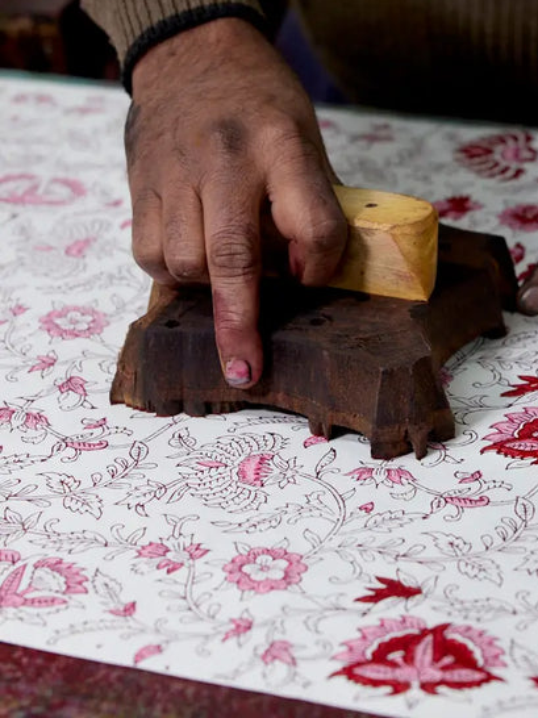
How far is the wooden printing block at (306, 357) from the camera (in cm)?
129.6
